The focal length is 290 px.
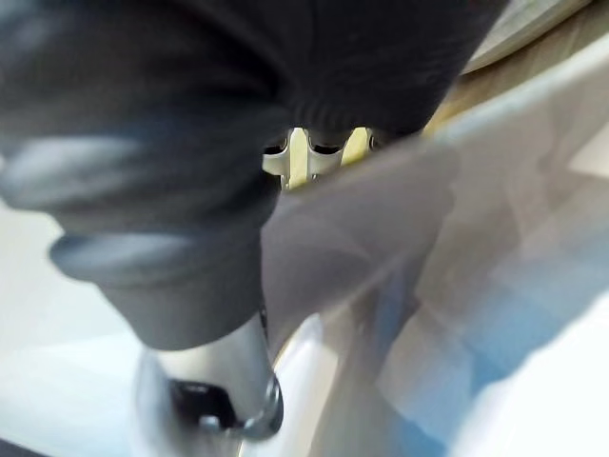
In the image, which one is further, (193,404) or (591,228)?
(591,228)

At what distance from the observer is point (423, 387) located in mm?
141

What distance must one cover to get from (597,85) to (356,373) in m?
0.168

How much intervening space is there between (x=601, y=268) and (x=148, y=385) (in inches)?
6.92

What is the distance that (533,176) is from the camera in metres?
0.135

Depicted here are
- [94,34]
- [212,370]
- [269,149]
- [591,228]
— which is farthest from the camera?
[591,228]

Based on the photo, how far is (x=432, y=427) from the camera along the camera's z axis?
133 mm

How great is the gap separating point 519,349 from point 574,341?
0.066 ft

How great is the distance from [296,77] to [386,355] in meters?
0.145

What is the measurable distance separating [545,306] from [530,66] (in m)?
0.110

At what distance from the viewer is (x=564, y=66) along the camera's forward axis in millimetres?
112

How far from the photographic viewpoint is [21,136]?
3.7cm

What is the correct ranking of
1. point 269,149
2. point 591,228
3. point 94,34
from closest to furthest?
point 94,34 < point 269,149 < point 591,228

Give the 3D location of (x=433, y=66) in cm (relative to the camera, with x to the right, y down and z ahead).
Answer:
(2.9, -3.7, 6.1)

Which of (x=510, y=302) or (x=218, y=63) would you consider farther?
(x=510, y=302)

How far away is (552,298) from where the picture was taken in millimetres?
129

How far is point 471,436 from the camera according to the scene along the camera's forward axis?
0.401 feet

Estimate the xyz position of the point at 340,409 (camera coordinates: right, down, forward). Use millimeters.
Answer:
(23, 89, 148)

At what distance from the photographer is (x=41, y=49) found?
0.102 ft

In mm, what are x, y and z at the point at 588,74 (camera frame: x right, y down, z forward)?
(116, -65, 110)

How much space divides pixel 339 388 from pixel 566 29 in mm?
195

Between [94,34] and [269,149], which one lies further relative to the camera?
[269,149]

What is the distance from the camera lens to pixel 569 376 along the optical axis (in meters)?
0.114
